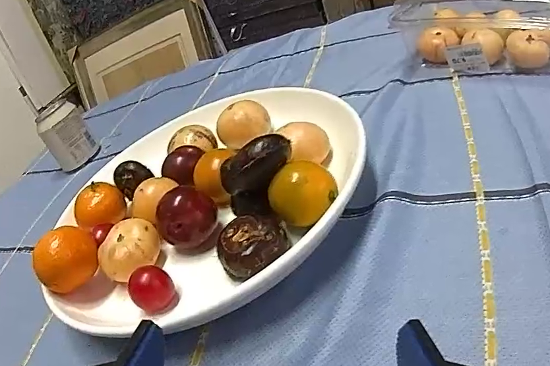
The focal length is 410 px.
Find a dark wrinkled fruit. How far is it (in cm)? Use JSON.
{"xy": [250, 244], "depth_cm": 21.6}
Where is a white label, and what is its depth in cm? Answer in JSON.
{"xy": [467, 56], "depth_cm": 31.6}
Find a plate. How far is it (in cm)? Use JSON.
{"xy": [96, 309], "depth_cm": 24.7}
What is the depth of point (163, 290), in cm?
22.3
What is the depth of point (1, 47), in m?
1.20
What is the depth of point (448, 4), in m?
0.33
